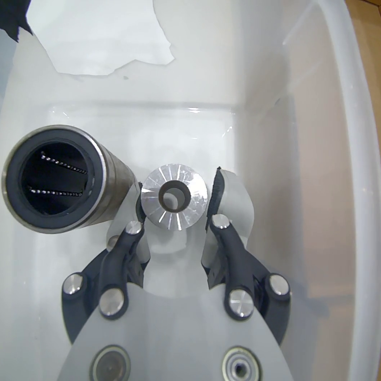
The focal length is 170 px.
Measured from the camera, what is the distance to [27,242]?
5.30 inches

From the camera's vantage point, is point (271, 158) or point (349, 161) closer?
point (349, 161)

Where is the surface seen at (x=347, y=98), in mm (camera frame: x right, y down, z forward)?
(60, -35, 61)

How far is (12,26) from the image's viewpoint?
2.80 inches

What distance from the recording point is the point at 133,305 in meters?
0.06

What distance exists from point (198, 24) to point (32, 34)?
0.302 feet

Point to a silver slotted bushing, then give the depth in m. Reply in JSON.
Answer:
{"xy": [190, 211], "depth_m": 0.098}

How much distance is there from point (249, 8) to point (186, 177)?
9.0cm

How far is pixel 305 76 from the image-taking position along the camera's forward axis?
3.11 inches

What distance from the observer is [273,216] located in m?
0.11

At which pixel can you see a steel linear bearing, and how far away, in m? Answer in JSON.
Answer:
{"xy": [103, 187], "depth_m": 0.079}

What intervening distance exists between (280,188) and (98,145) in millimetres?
102

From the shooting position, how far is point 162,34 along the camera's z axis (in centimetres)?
8.8

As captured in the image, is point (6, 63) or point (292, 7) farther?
point (6, 63)

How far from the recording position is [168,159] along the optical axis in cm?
15.1

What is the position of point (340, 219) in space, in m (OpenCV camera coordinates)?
(0.057, 0.011, 0.064)

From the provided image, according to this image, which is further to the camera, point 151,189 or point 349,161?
point 151,189

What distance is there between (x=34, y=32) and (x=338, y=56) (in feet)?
0.49

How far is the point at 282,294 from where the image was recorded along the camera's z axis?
0.220ft
